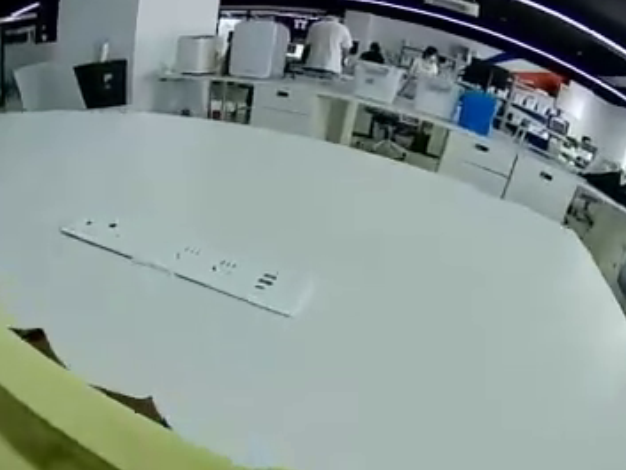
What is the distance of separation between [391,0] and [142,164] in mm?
6572

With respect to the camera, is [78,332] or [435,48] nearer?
[78,332]

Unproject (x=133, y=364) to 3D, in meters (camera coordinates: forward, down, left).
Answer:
(0.223, 0.084, 0.123)

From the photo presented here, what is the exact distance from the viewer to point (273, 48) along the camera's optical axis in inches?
82.76

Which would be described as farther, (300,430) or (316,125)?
(316,125)

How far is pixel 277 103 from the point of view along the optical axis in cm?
217.6

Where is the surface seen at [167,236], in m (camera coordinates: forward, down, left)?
(0.377, -0.002, 0.154)

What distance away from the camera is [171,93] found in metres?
2.703

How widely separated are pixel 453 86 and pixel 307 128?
90.2cm

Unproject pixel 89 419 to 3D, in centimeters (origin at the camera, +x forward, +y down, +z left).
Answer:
(11.5, 6.9, 8.9)

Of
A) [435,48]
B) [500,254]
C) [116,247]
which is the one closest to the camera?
[116,247]

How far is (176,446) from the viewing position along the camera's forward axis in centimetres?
11.1

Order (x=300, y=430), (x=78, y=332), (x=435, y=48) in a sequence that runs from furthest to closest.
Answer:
(x=435, y=48) → (x=78, y=332) → (x=300, y=430)

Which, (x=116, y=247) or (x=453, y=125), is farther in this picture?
(x=453, y=125)

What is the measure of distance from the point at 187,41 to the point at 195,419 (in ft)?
8.527

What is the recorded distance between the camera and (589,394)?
0.870 feet

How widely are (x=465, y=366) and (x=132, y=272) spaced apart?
305 mm

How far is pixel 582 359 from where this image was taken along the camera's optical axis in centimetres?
31.3

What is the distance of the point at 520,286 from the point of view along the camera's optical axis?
0.422 meters

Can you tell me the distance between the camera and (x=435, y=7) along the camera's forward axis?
17.618ft

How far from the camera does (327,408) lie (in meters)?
0.220

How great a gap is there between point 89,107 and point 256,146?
83.11 inches

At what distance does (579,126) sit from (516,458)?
5.903 m
